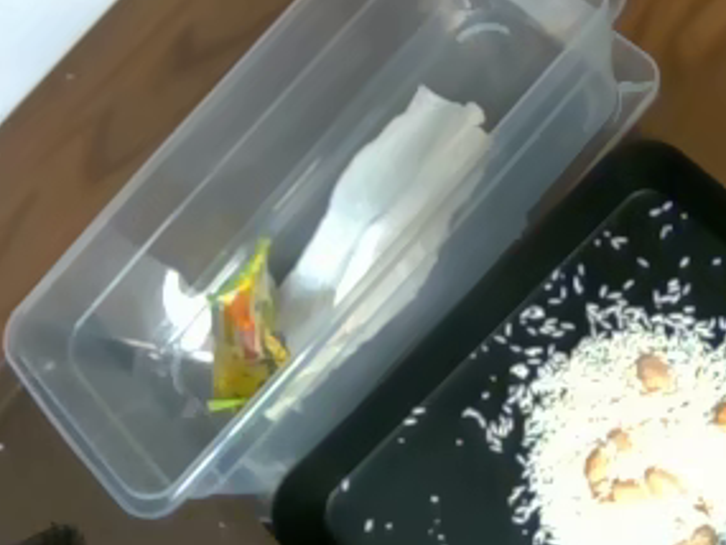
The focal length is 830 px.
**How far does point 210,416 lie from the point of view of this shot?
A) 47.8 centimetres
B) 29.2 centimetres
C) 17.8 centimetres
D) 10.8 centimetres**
A) 47.8 centimetres

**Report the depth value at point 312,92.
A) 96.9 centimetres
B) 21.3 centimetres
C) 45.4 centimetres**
C) 45.4 centimetres

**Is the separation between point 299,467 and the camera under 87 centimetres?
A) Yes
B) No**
A) Yes

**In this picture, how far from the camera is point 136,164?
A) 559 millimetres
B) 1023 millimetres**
A) 559 millimetres

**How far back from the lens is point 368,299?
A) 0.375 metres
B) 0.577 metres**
A) 0.375 metres

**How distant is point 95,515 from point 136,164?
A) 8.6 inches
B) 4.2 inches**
A) 8.6 inches

